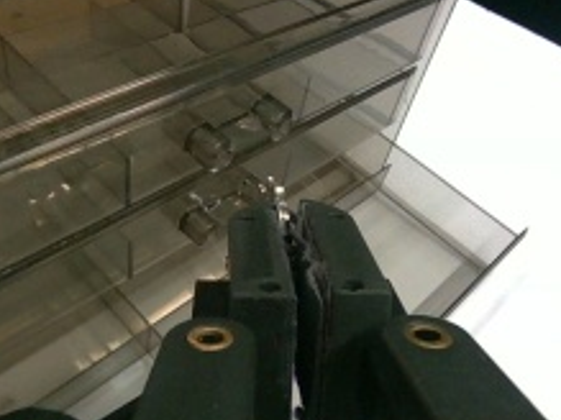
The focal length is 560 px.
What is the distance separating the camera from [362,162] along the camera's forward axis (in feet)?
0.893

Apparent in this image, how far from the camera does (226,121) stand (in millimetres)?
161

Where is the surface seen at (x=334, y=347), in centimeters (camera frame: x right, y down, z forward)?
(0.7, 1.9, 7.9)

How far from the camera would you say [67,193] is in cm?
13.0

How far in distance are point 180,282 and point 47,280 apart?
2.40 inches

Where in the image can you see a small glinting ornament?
(270,188)

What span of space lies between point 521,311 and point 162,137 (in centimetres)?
18.4

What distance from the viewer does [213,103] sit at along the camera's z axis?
152mm

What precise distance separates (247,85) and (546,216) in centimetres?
20.8

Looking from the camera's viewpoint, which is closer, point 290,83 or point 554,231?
point 290,83

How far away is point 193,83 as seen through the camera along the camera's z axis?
0.473 feet

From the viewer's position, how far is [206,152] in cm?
15.1

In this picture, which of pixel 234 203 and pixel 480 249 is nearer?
pixel 234 203

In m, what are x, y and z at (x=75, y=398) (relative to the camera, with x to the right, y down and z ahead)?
(-0.069, 0.063, 0.179)

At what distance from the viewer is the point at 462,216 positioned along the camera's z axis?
25.6 cm

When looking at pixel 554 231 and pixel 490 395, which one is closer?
pixel 490 395

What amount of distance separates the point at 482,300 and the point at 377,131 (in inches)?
3.46

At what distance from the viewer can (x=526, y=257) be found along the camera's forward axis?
0.905 ft
